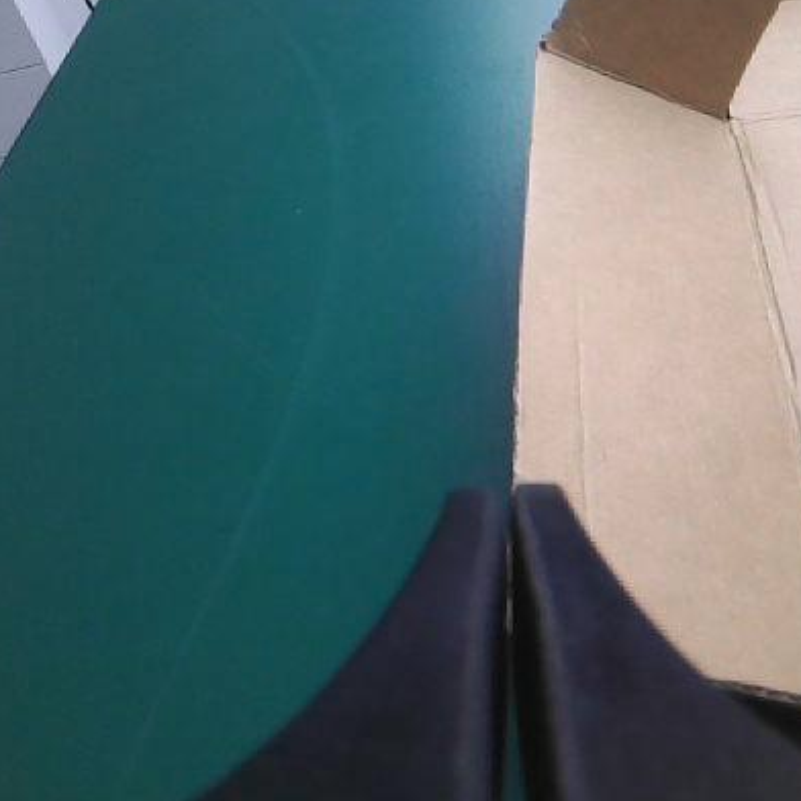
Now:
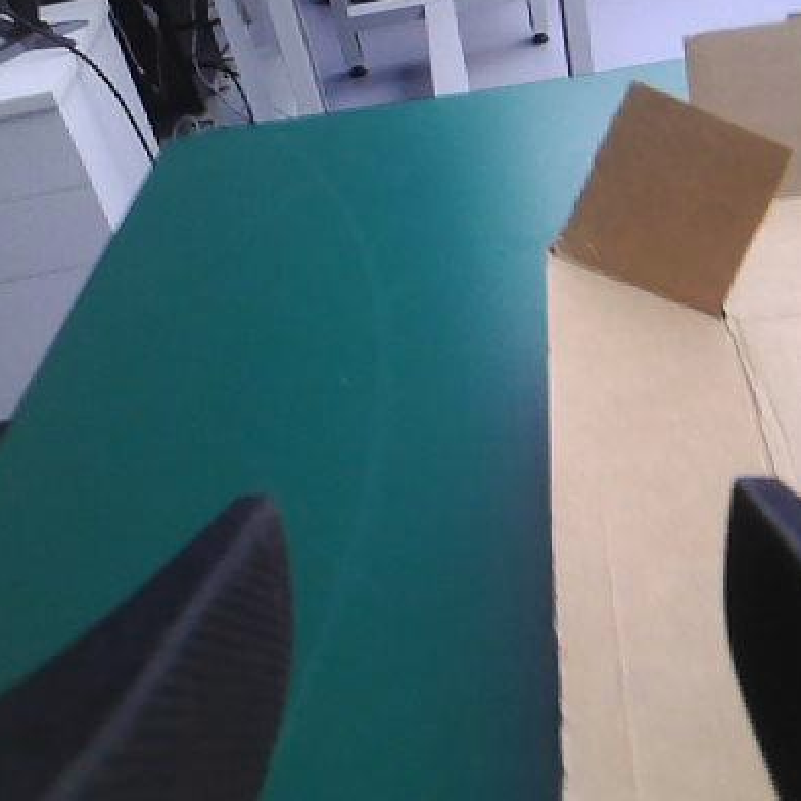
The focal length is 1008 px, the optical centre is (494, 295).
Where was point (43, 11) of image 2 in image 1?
out of view
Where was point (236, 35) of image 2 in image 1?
out of view
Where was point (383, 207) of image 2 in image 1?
[336, 38]
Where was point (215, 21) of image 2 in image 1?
out of view
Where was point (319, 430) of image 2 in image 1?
[273, 259]
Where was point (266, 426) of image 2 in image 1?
[217, 257]
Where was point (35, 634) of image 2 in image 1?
out of view
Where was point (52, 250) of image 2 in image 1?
[8, 133]
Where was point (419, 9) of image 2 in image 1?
out of view
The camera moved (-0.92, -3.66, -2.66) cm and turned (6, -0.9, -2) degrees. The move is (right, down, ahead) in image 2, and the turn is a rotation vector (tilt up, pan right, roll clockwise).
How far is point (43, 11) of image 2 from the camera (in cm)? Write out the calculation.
In image 1: out of view, so can't triangulate
Depth by eye ≈ 187.4 cm
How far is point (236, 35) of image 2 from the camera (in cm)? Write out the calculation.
In image 1: out of view, so can't triangulate
Depth by eye ≈ 239.1 cm
